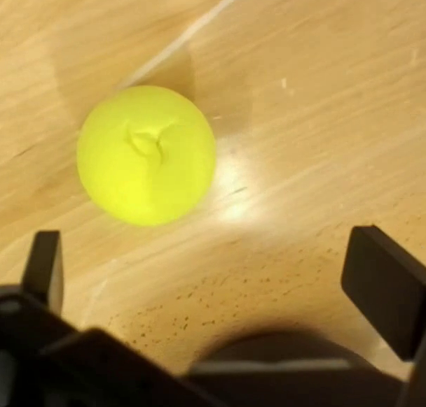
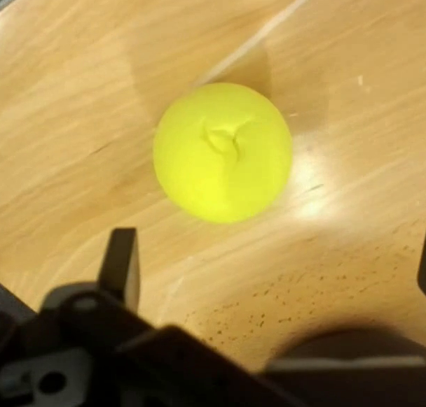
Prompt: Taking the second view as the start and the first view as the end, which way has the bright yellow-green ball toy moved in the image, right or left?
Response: left

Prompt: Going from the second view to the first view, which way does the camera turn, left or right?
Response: right

